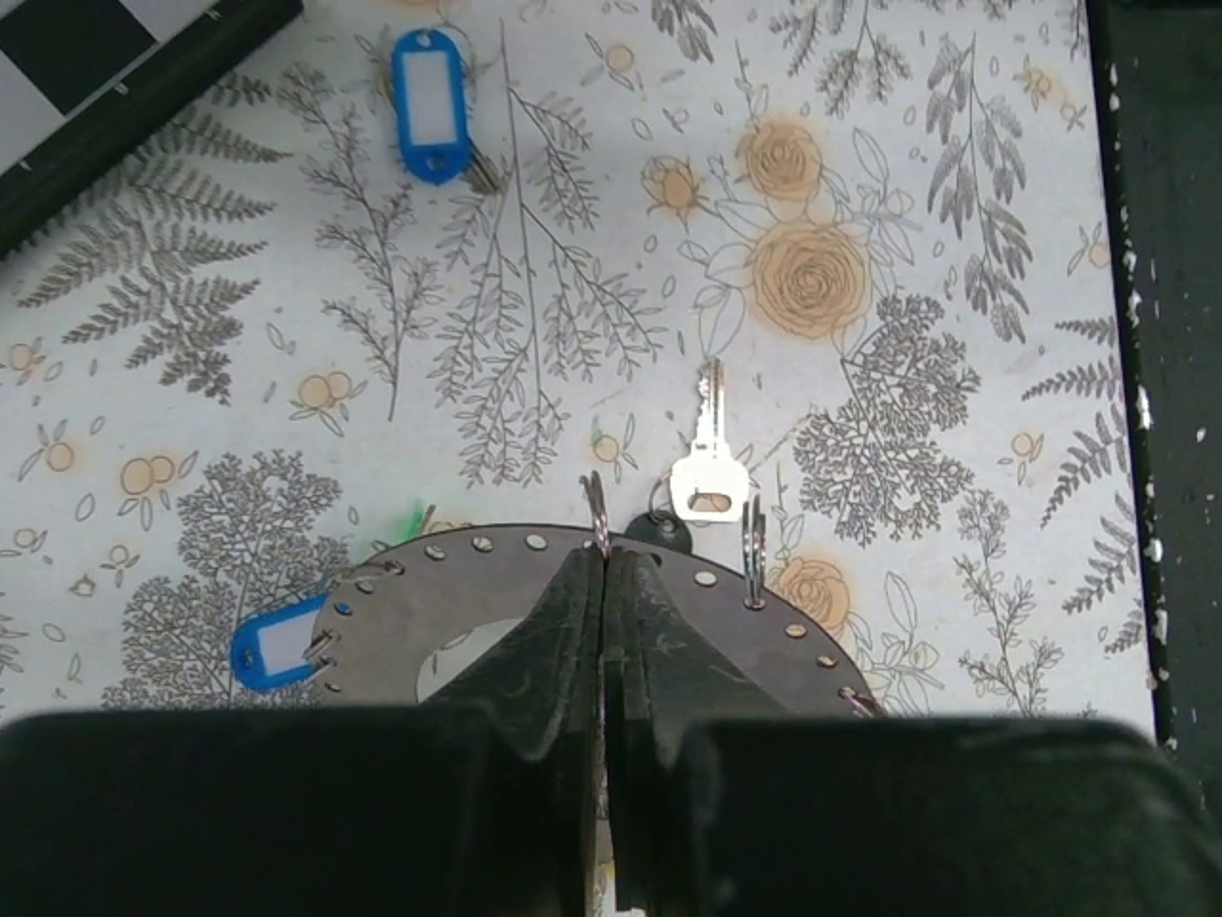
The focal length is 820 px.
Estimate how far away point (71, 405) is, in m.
0.253
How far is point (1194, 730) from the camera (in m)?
0.270
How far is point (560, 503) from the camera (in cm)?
26.2
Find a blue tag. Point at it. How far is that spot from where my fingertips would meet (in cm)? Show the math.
Where the fingertips would meet: at (616, 570), depth ≈ 14.9 cm
Blue tag: at (430, 71), depth ≈ 26.2 cm
Forward = object depth - fingertip depth = 26.2 - 14.9 = 11.3 cm
Right of the fingertips ≈ -6.1 cm
Down from the fingertips ≈ -14.6 cm
Distance = sqrt(forward^2 + right^2 + down^2) = sqrt(11.3^2 + (-6.1)^2 + (-14.6)^2) = 19.4 cm
